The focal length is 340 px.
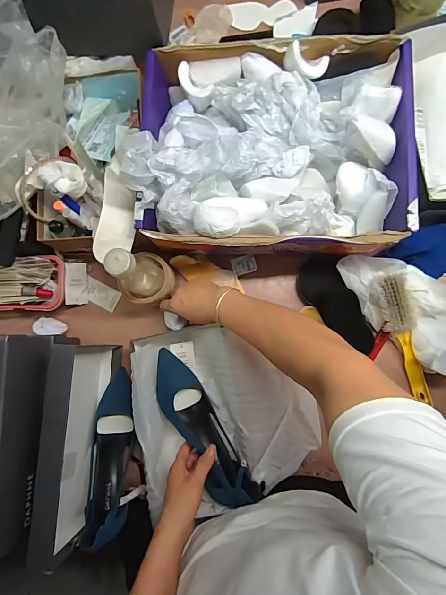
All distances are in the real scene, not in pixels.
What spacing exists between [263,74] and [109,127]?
11.58 inches

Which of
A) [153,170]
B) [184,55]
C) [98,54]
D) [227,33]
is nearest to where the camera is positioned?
[153,170]

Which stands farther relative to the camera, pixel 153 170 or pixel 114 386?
pixel 114 386

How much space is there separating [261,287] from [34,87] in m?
0.487

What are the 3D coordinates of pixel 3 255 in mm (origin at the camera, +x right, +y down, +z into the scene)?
(-356, -68, 547)

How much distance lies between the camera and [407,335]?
1.850 ft

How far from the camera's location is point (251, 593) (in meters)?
0.249

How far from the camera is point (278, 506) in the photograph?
17.39 inches

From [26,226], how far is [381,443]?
0.587 m

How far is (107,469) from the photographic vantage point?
0.568 m

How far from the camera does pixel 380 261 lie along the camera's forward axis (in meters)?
0.576

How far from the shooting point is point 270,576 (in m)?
0.250

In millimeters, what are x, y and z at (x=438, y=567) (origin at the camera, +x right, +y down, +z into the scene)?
(111, 139, 173)

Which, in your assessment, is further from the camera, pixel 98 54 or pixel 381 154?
pixel 98 54

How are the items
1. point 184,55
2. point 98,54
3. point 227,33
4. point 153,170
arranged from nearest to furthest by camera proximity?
point 153,170 < point 184,55 < point 98,54 < point 227,33

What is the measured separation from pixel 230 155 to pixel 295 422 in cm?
42.4

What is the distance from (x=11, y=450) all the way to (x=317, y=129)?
659 millimetres

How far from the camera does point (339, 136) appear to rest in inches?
21.24

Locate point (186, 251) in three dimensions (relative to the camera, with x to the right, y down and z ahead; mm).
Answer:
(-65, -82, 603)

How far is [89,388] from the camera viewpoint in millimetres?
599

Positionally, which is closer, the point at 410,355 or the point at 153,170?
the point at 153,170

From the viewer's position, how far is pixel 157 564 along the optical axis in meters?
0.416

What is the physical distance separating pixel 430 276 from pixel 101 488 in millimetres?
647
